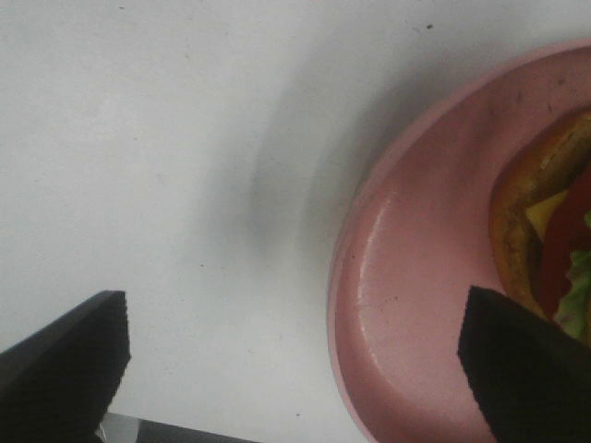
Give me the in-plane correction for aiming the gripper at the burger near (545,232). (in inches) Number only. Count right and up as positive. 3.5, 0.2
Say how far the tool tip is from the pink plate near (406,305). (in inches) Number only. 4.5
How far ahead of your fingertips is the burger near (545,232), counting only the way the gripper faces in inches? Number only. 1.8
